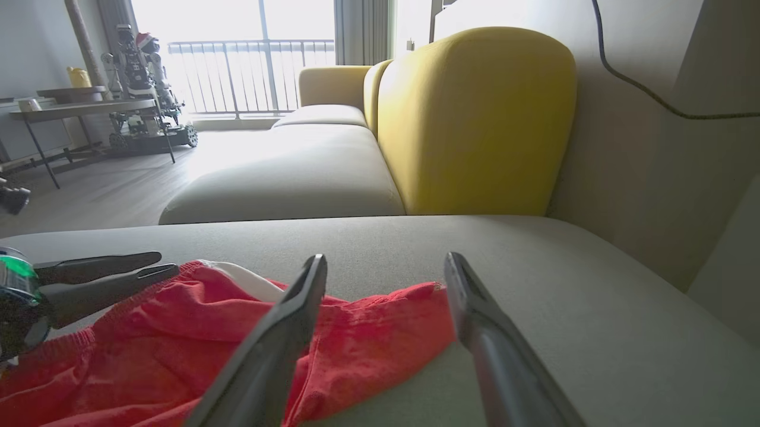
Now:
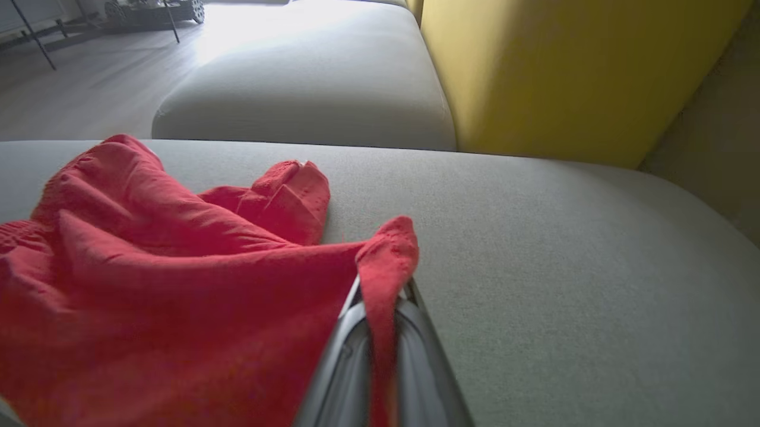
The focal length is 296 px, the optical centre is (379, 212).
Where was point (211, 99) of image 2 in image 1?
[210, 197]
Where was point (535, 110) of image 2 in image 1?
[451, 183]
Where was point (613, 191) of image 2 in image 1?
[507, 228]
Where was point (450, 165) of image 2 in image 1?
[389, 221]
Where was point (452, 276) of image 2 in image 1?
[381, 280]
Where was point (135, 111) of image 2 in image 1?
[131, 220]
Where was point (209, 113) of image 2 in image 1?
[208, 207]
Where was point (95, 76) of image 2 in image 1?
[95, 193]
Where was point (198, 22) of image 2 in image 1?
[192, 146]
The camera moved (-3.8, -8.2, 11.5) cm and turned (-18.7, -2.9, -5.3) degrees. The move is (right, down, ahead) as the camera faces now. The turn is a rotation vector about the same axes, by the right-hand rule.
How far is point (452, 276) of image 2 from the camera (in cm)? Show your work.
Match in image 1: (381, 280)
Lens distortion: small
Corrected for the turn = (381, 280) rotated by (18.7, 2.9, 5.3) degrees = (394, 183)
Shift in y = 183 - 276 = -93 px
Pixels from centre = 183 - 212 = -29 px
Depth = (focal length * move down - pixels from centre * move ahead) / shift = (296 * (-8.2) - (-29) * 11.5) / (-93) = (-2427.2 - (-333.5)) / (-93) = -2093.7 / (-93) = 22.5 cm
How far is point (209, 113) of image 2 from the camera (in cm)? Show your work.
Match in image 1: (208, 207)
Lens distortion: small
Corrected for the turn = (208, 207) rotated by (18.7, 2.9, 5.3) degrees = (222, 92)
Shift in y = 92 - 113 = -21 px
Pixels from centre = 92 - 212 = -120 px
Depth = (focal length * move down - pixels from centre * move ahead) / shift = (296 * (-8.2) - (-120) * 11.5) / (-21) = (-2427.2 - (-1380)) / (-21) = -1047.2 / (-21) = 49.9 cm
